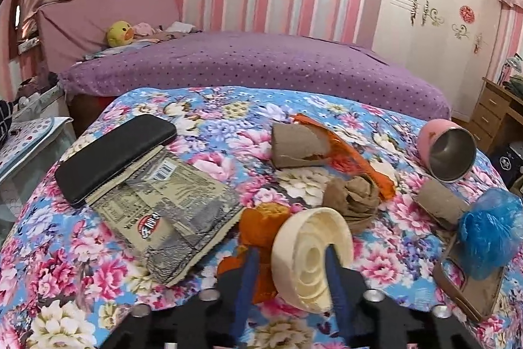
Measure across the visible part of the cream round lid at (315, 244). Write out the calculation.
Physical span ≈ 5.8 cm
Edge pixels: (289, 303), (332, 209)
Span in pixels = √((332 − 289)² + (303 − 209)²) = 103 px
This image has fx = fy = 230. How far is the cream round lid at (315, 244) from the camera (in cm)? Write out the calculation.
Distance = focal length × physical span / span in pixels = 230 × 5.8 / 103 = 13.0 cm
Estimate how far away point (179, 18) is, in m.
2.004
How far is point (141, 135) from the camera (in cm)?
22.1
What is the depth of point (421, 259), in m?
0.169
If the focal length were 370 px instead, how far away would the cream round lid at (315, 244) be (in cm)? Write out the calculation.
Distance = focal length × physical span / span in pixels = 370 × 5.8 / 103 = 20.8 cm
